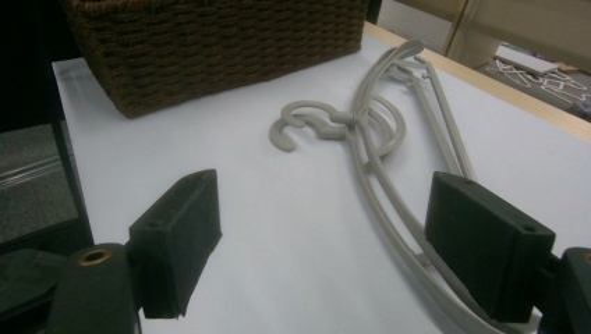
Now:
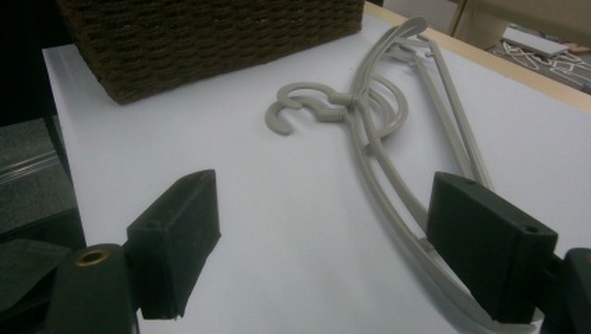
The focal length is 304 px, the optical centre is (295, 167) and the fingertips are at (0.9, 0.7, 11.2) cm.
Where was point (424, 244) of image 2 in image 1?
[421, 259]
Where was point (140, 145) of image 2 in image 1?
[147, 158]
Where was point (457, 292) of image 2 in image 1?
[453, 306]
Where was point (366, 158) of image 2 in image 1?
[366, 176]
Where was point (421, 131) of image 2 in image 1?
[418, 150]
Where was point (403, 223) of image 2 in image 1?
[401, 239]
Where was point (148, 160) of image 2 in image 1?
[155, 173]
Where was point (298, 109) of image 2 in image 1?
[301, 127]
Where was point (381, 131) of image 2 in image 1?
[380, 150]
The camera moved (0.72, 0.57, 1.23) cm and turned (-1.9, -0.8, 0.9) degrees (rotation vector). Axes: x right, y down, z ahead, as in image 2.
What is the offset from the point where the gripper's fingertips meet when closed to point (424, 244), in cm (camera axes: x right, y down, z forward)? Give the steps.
Same point in image 1: (421, 259)
Lens distortion: small
With the camera's turn undone = (421, 259) rotated by (1.9, 0.8, -0.9) degrees = (426, 247)
Parallax in y = 247 - 244 = 3 px, too small to triangulate
Depth ≈ 21.6 cm
Right of the camera = (x - centre x) · depth / focal length = (424 - 295) · 21.6 / 304 = 9.2 cm
Down from the camera = (y - centre y) · depth / focal length = (244 - 167) · 21.6 / 304 = 5.5 cm
From the fingertips = (right, down, depth) - fingertips = (9.2, 5.5, 21.6) - (0.9, 0.7, 11.2) = (8.3, 4.8, 10.4) cm
Between the fingers? no
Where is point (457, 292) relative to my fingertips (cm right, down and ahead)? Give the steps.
Same point in image 1: (453, 306)
Lens distortion: small
With the camera's turn undone = (453, 306) rotated by (1.9, 0.8, -0.9) degrees = (458, 292)
Parallax in x = 458 - 457 = 1 px, too small to triangulate
Depth ≈ 19.2 cm
Right of the camera ≈ 10.4 cm
Down from the camera ≈ 8.0 cm
From the fingertips = (right, down, depth) - fingertips = (10.4, 8.0, 19.2) - (0.9, 0.7, 11.2) = (9.5, 7.3, 8.0) cm
Between the fingers? no
